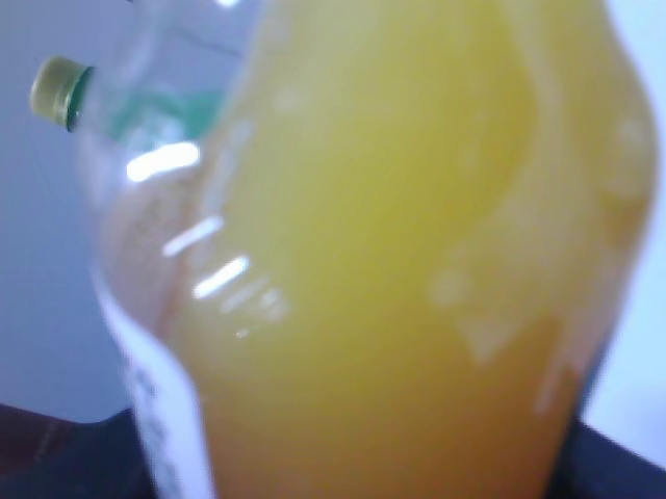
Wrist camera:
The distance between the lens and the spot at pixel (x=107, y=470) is seven centimetres.
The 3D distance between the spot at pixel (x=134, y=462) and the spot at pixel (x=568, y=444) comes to six centimetres.
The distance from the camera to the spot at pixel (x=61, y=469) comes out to seven centimetres.
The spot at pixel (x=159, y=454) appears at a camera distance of seven centimetres.
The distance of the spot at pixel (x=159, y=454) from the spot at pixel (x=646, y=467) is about seven centimetres.
